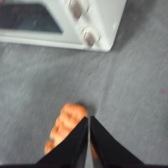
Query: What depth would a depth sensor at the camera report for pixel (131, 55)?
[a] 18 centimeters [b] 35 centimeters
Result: b
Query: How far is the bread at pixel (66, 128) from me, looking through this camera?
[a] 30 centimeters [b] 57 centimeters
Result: a
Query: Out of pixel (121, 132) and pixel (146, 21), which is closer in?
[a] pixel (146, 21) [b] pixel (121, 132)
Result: b
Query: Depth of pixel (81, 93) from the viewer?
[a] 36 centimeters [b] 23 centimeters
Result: a
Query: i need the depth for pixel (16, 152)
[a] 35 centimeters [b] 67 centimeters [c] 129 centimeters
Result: a
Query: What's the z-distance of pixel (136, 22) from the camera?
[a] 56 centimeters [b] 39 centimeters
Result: b
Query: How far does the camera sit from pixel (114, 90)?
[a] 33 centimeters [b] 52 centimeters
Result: a
